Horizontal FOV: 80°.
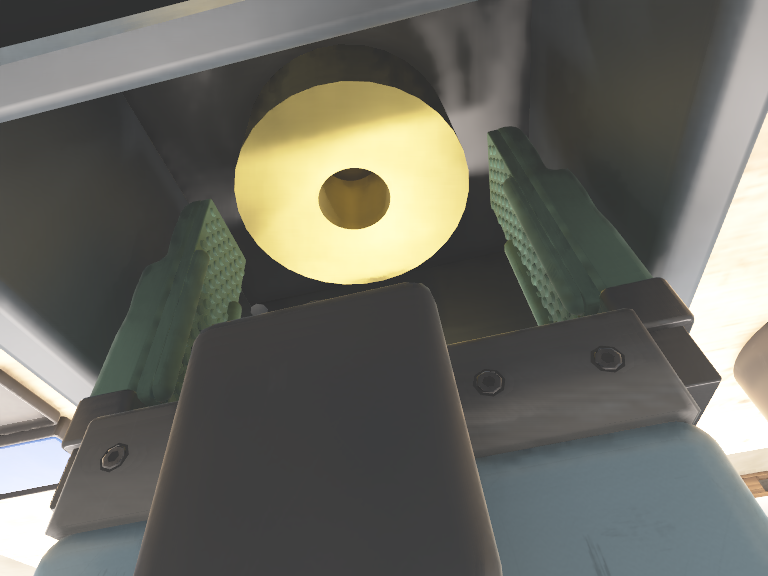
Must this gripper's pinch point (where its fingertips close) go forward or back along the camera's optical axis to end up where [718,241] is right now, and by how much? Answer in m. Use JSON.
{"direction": "forward", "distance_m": 0.108}

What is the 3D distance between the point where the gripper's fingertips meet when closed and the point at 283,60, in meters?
0.054

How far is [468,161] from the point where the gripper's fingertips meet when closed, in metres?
0.061

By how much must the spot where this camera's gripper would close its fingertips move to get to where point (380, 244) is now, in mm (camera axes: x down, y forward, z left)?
(13, 17, -8)

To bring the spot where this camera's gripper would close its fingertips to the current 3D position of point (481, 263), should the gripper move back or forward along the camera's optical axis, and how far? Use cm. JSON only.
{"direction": "forward", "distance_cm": 6.4}

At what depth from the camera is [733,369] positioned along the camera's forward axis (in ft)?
1.183

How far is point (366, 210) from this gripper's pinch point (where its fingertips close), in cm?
1.9

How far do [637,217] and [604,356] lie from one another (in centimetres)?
5.8

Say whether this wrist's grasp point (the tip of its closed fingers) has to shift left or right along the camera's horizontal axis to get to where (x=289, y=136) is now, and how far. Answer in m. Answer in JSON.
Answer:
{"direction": "left", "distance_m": 0.020}

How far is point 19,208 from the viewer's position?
0.341 ft

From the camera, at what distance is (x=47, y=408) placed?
30.7cm

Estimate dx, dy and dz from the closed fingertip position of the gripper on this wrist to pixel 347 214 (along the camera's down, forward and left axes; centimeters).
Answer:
(0.2, 1.8, 0.4)

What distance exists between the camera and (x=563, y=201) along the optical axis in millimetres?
110

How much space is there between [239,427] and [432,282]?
175 millimetres

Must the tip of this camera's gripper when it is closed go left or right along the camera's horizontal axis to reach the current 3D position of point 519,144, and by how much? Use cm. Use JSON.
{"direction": "right", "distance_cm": 4.8}

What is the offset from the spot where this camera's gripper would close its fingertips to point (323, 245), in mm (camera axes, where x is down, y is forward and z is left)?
(14, 15, 13)

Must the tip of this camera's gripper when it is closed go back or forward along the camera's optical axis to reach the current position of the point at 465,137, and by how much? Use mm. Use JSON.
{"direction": "forward", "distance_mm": 27}

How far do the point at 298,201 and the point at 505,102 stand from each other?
3.46 inches

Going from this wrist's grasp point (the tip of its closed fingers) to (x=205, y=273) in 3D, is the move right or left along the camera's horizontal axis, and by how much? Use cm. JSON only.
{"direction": "left", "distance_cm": 4.0}

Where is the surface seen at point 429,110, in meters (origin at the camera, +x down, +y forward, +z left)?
(-0.054, 0.138, -0.014)
